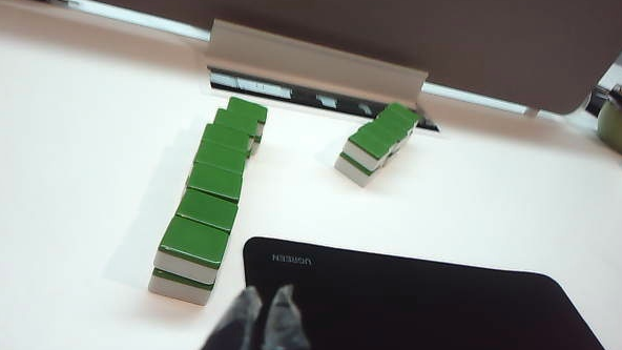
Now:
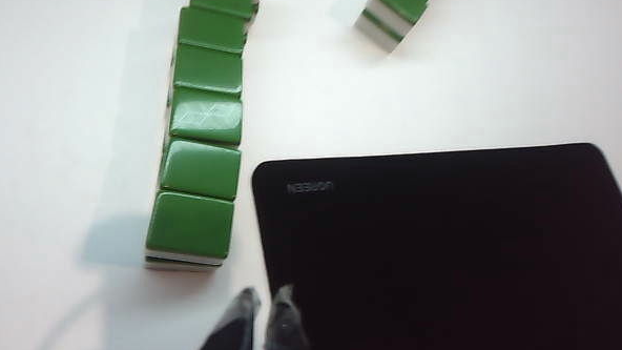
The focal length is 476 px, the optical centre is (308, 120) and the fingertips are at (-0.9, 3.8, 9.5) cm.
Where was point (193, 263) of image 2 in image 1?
[192, 281]
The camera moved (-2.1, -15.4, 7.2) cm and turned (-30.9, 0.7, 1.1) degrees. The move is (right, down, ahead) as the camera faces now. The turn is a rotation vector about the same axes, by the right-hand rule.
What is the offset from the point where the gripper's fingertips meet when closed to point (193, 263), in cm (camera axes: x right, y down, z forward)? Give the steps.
Same point in image 1: (192, 281)
Lens distortion: small
Corrected for the turn = (192, 281) rotated by (30.9, -0.7, -1.1) degrees = (190, 19)
Parallax in y = 19 - 263 = -244 px
Pixels from centre = 19 - 120 = -101 px
Depth = (focal length × move down - pixels from centre × move ahead) / parallax = (476 × (-15.4) - (-101) × 7.2) / (-244) = (-7330.4 - (-727.2)) / (-244) = -6603.2 / (-244) = 27.1 cm
Right of the camera = (x - centre x) × depth / focal length = (193 - 308) × 27.1 / 476 = -6.5 cm
Down from the camera = (y - centre y) × depth / focal length = (263 - 120) × 27.1 / 476 = 8.1 cm
From the fingertips = (right, down, depth) - fingertips = (-6.5, 8.1, 27.1) - (-0.9, 3.8, 9.5) = (-5.6, 4.3, 17.6) cm
Is that point where the fingertips would close? no
